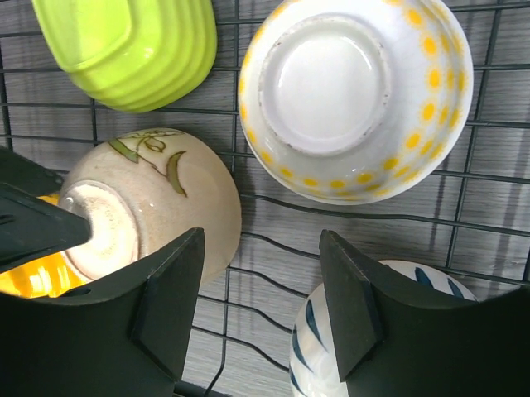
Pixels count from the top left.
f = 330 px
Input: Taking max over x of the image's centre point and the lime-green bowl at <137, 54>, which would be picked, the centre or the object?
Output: The centre.
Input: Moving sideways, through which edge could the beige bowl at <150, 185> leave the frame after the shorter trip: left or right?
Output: Left.
